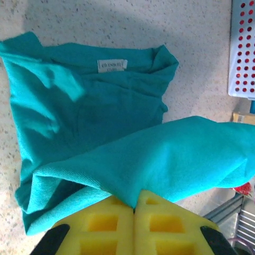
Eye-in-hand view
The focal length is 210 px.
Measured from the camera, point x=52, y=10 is 198 mm away.
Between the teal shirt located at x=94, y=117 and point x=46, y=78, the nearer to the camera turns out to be point x=46, y=78.
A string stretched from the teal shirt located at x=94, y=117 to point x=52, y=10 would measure 113 mm.
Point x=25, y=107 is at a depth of 187 mm.
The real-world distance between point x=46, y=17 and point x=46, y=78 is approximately 62 mm.
